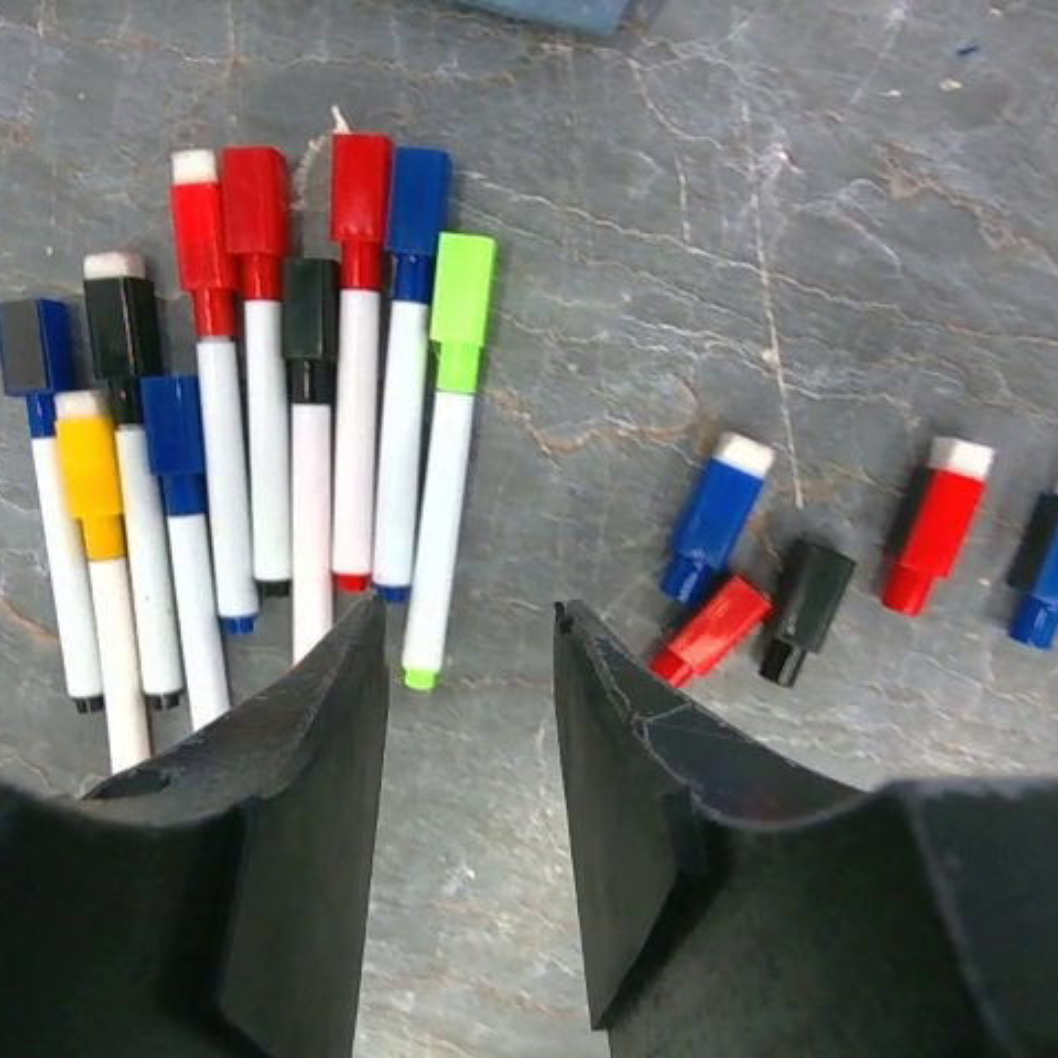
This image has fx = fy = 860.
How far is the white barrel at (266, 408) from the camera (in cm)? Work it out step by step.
Real span ≈ 6.6 cm
Opposite edges: (263, 300), (273, 580)
Span in the image = √((273 − 263)² + (580 − 300)²) = 280 px
Distance = focal length × real span / span in the image = 860 × 6.6 / 280 = 20.3 cm
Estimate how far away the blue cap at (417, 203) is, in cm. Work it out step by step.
Real span ≈ 3.2 cm
Opposite edges: (409, 300), (423, 148)
Span in the image = √((423 − 409)² + (300 − 148)²) = 153 px
Distance = focal length × real span / span in the image = 860 × 3.2 / 153 = 18.0 cm
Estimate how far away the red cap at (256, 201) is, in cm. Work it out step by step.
Real span ≈ 3.3 cm
Opposite edges: (254, 146), (260, 298)
Span in the image = √((260 − 254)² + (298 − 146)²) = 152 px
Distance = focal length × real span / span in the image = 860 × 3.3 / 152 = 18.7 cm
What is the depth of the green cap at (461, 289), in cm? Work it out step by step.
Real span ≈ 3.5 cm
Opposite edges: (451, 391), (468, 233)
Span in the image = √((468 − 451)² + (391 − 233)²) = 159 px
Distance = focal length × real span / span in the image = 860 × 3.5 / 159 = 18.9 cm
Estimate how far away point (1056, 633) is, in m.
0.202
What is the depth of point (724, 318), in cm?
19.9
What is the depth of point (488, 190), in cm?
20.0
